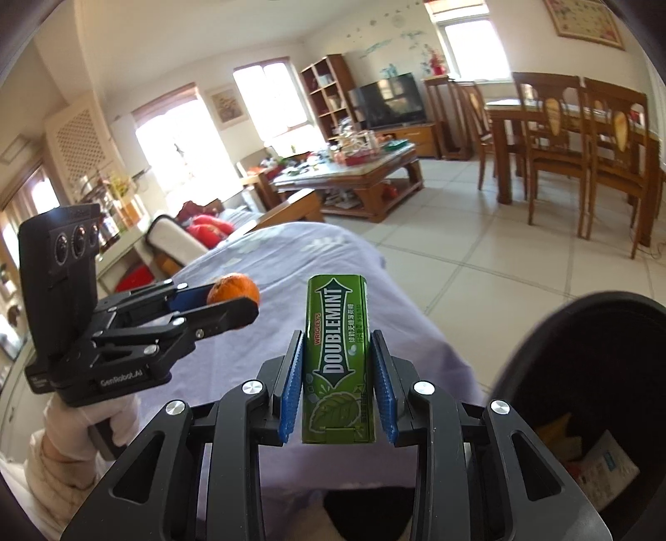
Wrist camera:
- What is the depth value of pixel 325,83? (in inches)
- about 138.2 in
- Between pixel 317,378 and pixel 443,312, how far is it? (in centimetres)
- about 117.0 cm
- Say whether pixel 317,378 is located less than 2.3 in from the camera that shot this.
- no
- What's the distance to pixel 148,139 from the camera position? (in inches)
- about 98.7 in
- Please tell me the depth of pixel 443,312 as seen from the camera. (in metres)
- about 1.146 m
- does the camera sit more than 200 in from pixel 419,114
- no
